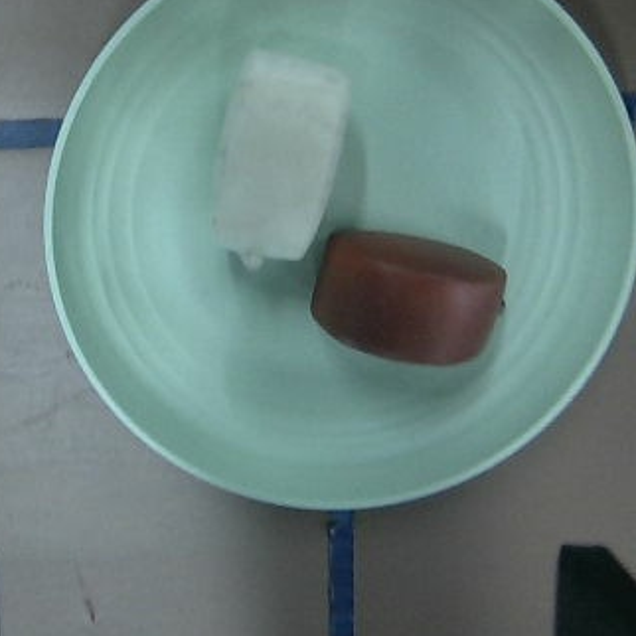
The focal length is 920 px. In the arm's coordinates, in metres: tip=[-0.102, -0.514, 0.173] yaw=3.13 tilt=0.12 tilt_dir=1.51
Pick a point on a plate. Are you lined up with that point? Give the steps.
Plate: at (490, 145)
Going straight down, the gripper lands at: (238, 292)
Gap right in the image ≈ 0.088 m
Gap up in the image ≈ 0.052 m
Image right, in the arm's axes = (cos(yaw), sin(yaw)) = (cos(3.13), sin(3.13)) = (-1.000, 0.012)
Image up, in the arm's axes = (-sin(yaw), cos(yaw)) = (-0.012, -1.000)
Move = gap right · image right + gap up · image up = 0.088 · (-1.000, 0.012) + 0.052 · (-0.012, -1.000) = (-0.089, -0.051) m
Target = tip + move = (-0.102, -0.514) + (-0.089, -0.051) = (-0.191, -0.565) m
Length of the move = √((-0.089)² + (-0.051)²) = 0.103 m
Lined up (within 0.02 m)? 0.103 ≥ 0.02, so no
